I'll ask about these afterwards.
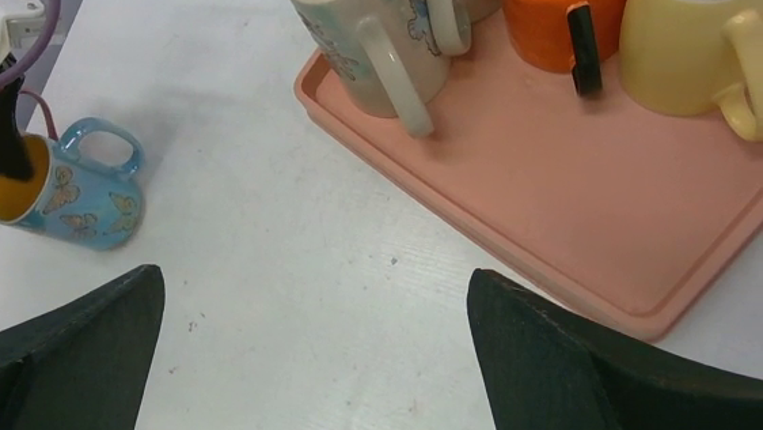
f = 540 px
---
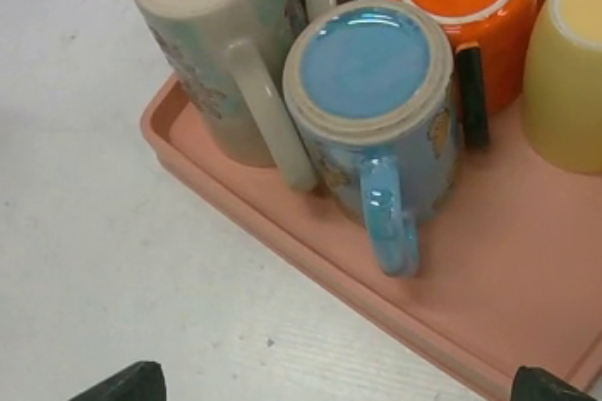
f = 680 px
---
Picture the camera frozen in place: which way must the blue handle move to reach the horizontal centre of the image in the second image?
left
